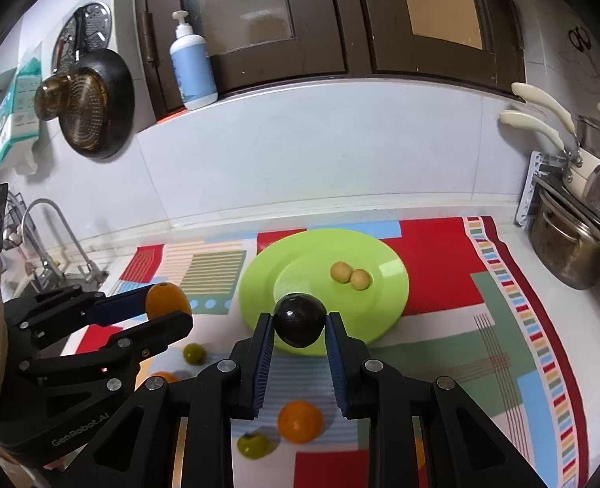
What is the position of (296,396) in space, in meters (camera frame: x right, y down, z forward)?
(-0.003, 0.148, 0.204)

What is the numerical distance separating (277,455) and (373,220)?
0.355 meters

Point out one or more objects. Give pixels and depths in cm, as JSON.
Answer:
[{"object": "dark fruit", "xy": [300, 324], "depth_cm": 11.1}, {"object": "patterned cloth", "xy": [494, 298], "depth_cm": 24.5}]

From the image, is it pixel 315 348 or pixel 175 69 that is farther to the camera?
pixel 175 69

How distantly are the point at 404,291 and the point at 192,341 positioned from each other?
26.9 cm

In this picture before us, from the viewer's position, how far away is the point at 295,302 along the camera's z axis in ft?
0.380

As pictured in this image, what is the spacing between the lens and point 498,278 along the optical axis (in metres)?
0.268

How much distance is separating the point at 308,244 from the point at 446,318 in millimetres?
224

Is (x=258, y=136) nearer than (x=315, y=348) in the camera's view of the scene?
No

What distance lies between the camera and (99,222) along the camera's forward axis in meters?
0.444

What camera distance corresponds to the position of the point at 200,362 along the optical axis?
0.237m

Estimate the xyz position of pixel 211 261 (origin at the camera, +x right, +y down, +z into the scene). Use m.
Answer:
(-0.151, 0.029, 0.397)

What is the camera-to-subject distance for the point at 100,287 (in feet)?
1.292

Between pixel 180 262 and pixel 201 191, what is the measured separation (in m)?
0.135

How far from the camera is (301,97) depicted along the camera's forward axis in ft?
0.975

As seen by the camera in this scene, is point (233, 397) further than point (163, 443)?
Yes

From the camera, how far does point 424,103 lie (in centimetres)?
28.2

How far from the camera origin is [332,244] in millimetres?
369
